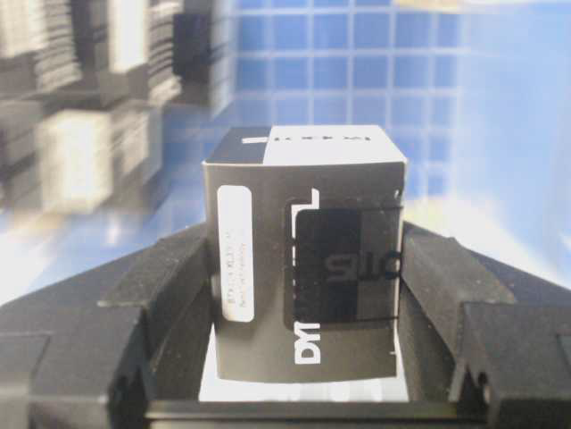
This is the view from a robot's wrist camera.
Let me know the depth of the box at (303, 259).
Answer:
13.0 centimeters
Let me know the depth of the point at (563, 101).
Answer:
21.8 centimeters
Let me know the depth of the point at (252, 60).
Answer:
35.1 centimeters
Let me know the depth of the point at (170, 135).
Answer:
35.4 centimeters
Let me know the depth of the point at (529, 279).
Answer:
9.9 centimeters
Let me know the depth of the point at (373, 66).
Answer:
34.9 centimeters
